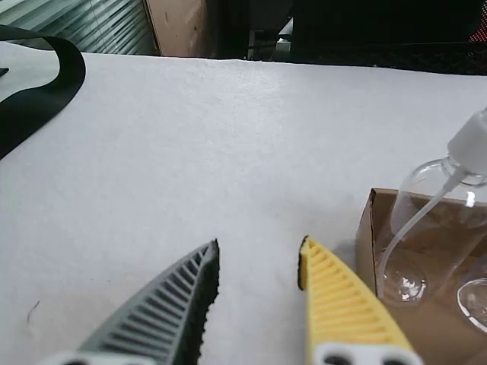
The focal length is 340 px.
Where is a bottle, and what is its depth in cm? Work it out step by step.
Position in the image: (435, 224)
Opposite edges: (405, 179), (478, 242)
Apparent size = √((478 - 405)² + (242 - 179)²) = 96 px
Actual size ≈ 4.7 cm
Distance from the camera = focal length × actual size / apparent size = 340 × 4.7 / 96 = 16.6 cm
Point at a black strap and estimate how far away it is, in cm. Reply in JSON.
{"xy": [27, 109], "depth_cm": 37.7}
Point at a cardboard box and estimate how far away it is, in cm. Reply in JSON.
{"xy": [440, 334], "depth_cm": 21.7}
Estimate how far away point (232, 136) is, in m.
0.366
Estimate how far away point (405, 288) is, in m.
0.221
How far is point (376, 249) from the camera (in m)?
0.216
